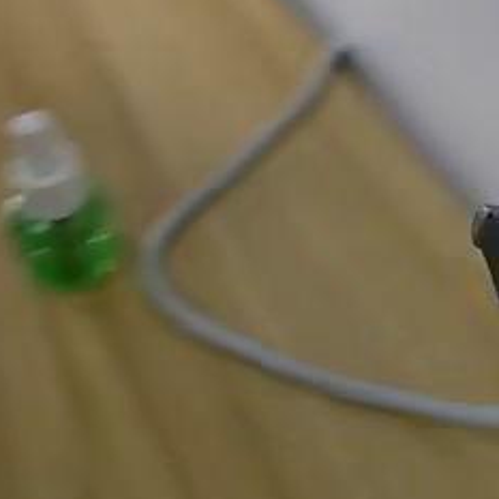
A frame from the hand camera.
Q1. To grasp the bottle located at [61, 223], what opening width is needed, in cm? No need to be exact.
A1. Somewhere near 4 cm.

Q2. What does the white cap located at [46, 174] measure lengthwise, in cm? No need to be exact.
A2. 4 cm end to end.

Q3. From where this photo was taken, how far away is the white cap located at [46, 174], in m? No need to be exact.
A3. Somewhere near 0.30 m.

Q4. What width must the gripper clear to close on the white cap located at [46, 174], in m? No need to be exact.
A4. Around 0.03 m, I'd say.

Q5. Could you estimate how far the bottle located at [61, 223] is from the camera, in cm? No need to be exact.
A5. Maybe 32 cm.

